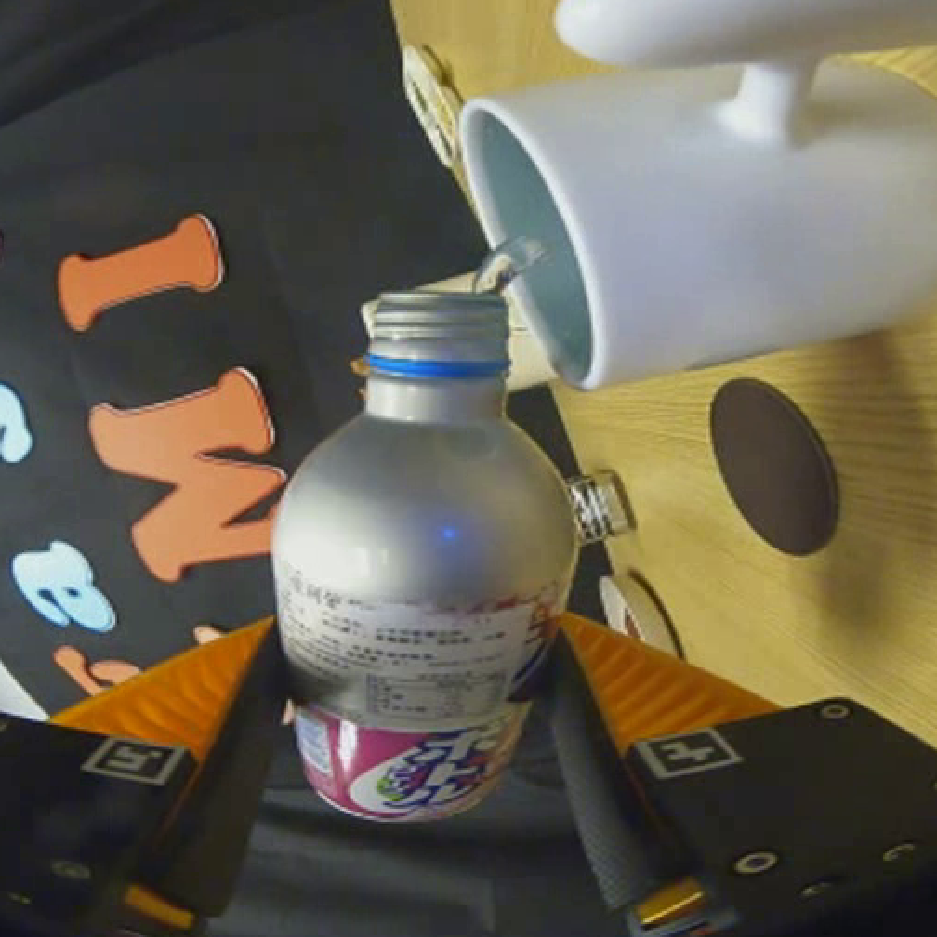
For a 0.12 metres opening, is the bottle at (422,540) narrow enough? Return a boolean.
True

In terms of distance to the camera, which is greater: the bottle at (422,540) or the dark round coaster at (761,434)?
The dark round coaster

